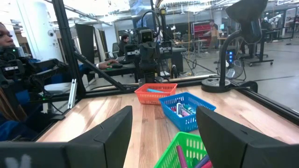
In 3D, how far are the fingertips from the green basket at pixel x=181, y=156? about 19.2 centimetres
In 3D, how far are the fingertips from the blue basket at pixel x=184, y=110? about 37.1 centimetres
